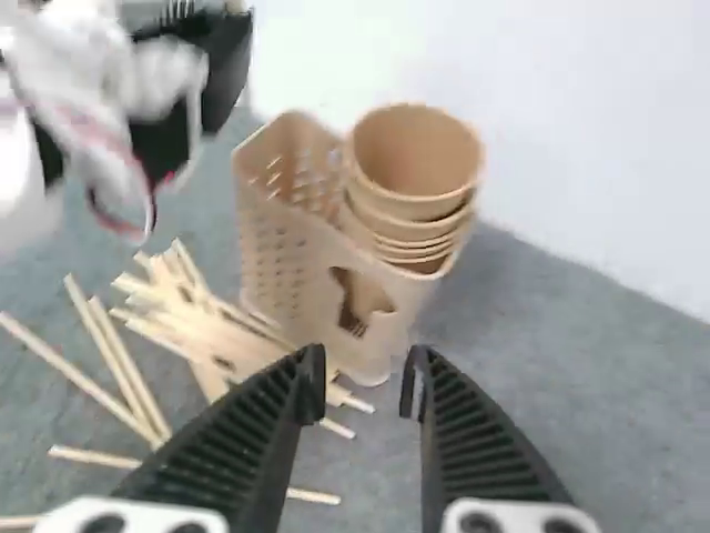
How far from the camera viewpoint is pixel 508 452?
0.09 metres

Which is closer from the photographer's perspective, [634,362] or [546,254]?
[634,362]

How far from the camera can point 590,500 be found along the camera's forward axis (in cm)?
37.7

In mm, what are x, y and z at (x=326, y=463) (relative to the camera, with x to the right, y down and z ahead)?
(-29, 142, 362)

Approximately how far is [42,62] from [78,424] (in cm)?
28.6

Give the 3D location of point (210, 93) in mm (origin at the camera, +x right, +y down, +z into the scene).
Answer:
(-54, -60, 174)

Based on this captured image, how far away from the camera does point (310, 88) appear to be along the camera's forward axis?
0.51 meters

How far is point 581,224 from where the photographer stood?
489mm

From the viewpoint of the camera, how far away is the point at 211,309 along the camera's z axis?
0.41m

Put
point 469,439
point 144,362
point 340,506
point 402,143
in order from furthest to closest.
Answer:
point 144,362 > point 340,506 > point 402,143 > point 469,439

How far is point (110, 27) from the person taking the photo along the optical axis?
0.17 meters

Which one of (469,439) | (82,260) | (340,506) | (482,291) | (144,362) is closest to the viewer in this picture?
(469,439)

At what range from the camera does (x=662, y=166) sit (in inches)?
16.47

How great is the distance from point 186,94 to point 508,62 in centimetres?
32.2

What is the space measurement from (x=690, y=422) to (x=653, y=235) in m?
0.17

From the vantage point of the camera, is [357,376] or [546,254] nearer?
[357,376]

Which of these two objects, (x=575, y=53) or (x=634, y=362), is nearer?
(x=575, y=53)

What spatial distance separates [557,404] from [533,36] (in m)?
0.30

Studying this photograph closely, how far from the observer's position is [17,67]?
0.14 m

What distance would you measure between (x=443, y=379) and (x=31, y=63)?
145mm

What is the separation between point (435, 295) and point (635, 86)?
0.759 feet

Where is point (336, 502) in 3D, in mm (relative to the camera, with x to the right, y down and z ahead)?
(-21, 163, 348)

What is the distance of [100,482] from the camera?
13.09 inches
